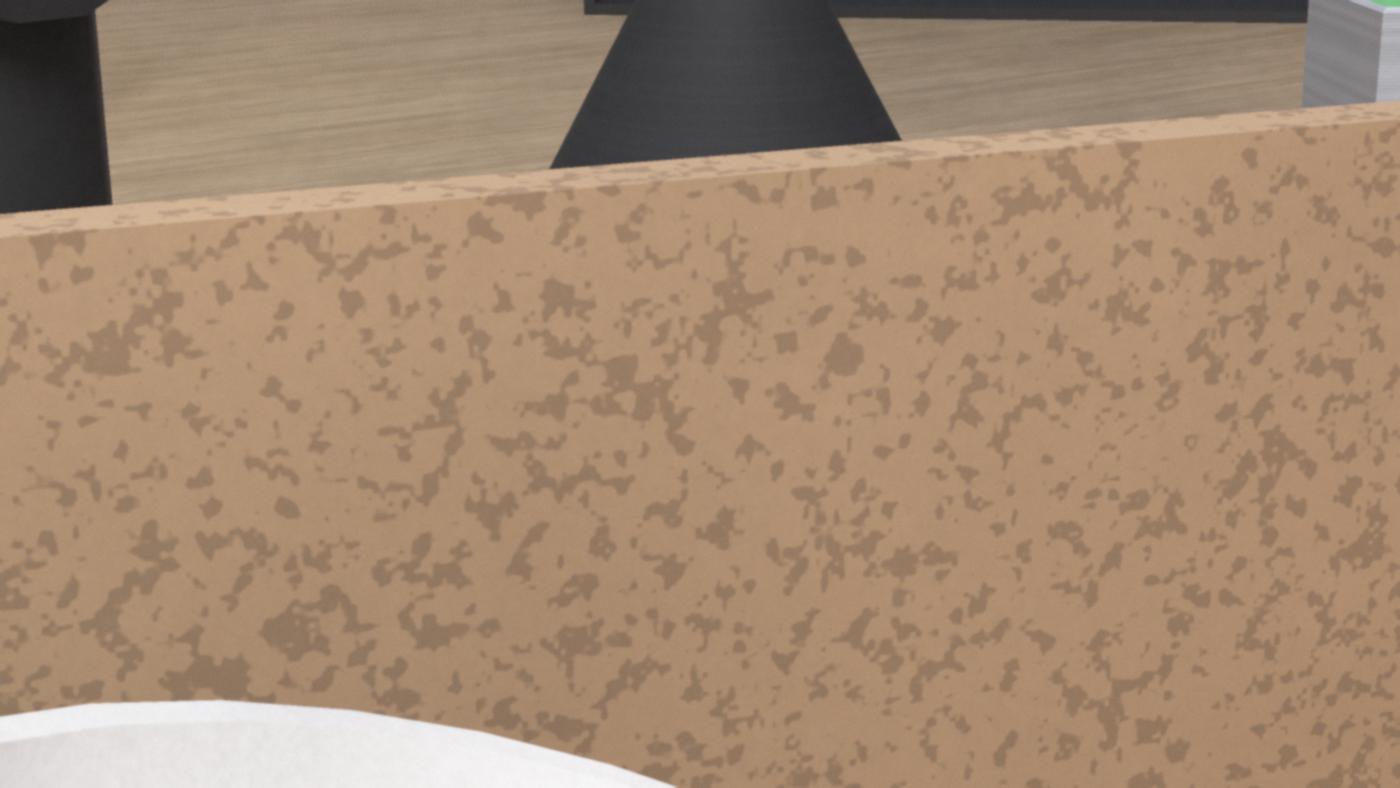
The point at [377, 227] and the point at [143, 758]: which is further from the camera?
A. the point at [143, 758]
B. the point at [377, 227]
B
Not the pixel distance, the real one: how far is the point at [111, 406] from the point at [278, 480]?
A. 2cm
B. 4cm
A
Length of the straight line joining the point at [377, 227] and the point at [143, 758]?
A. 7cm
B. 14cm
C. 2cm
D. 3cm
A
